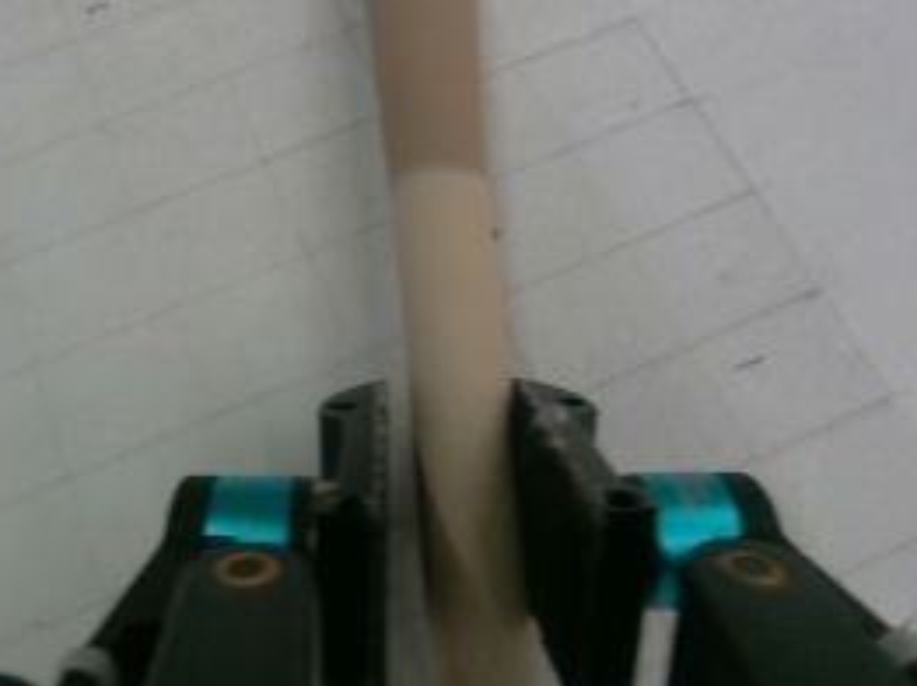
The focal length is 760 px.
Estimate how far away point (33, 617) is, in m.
0.109
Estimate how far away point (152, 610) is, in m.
0.070
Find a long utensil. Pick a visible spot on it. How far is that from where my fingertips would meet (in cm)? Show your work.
Where the fingertips would meet: pixel (430, 463), depth ≈ 11.2 cm
Long utensil: pixel (439, 229), depth ≈ 10.0 cm
Ahead = object depth - fingertip depth = 10.0 - 11.2 = -1.2 cm
Right of the fingertips ≈ 0.0 cm
Down from the fingertips ≈ -3.1 cm
Total distance = √(ahead² + right² + down²) = √((-1.2)² + 0.0² + (-3.1)²) = 3.3 cm
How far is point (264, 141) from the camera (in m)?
0.131
